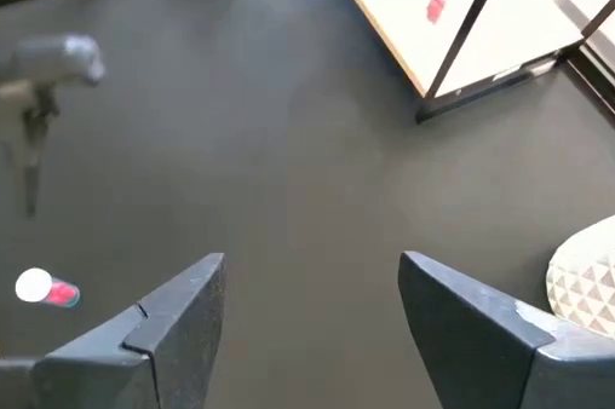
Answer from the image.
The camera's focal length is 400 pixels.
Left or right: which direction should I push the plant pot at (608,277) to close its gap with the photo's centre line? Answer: Left
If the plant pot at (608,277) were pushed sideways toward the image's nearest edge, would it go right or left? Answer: Right
